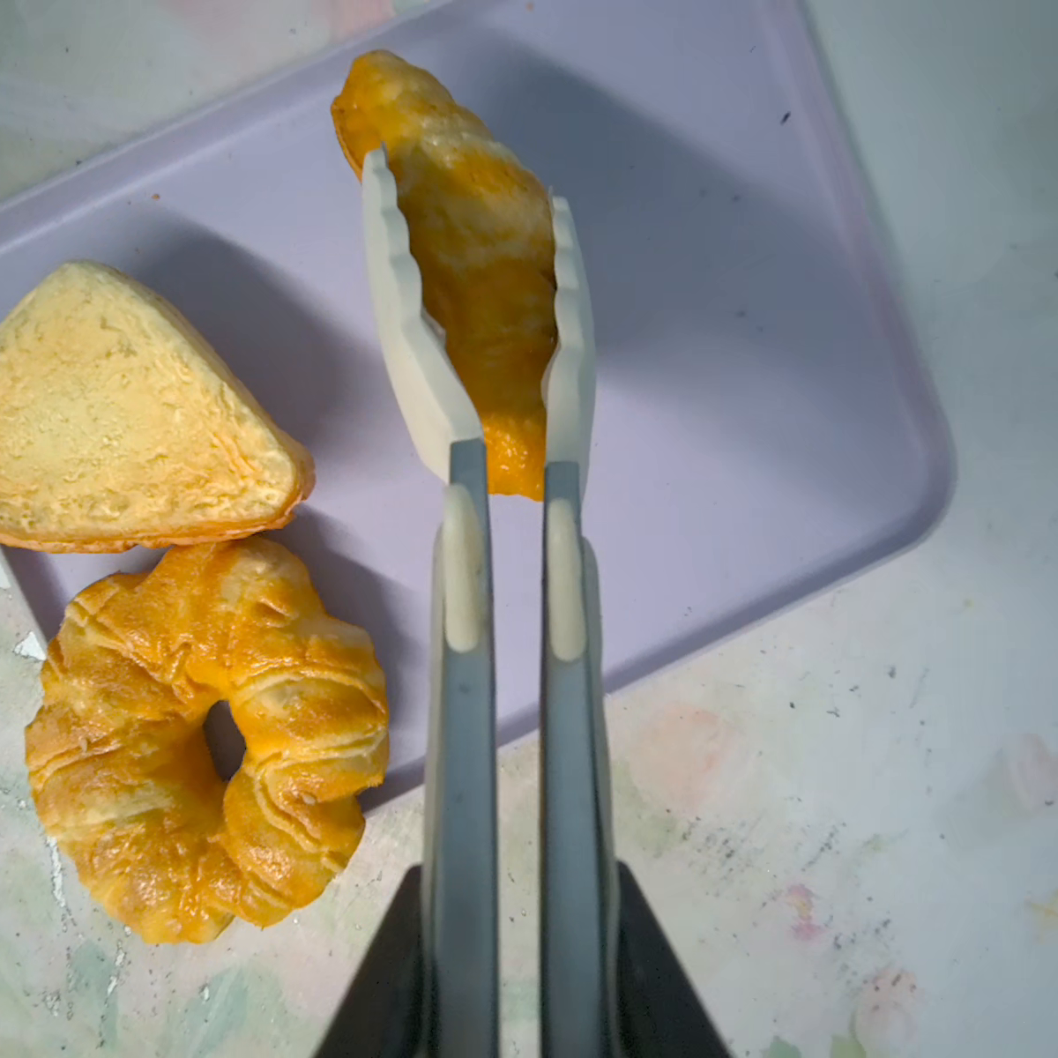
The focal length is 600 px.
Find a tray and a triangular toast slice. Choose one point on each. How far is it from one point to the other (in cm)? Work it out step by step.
Tray: at (773, 453), depth ~ 26.4 cm
Triangular toast slice: at (98, 438), depth ~ 20.4 cm
Difference across the image ~ 25.8 cm
Depth difference = 26.4 - 20.4 = 6.0 cm
Straight-line distance = sqrt(difference across the image**2 + depth difference**2) = sqrt(25.8**2 + 6.0**2) = 26.5 cm
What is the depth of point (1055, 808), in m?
0.285
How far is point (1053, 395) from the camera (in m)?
0.271
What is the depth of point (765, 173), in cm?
25.5
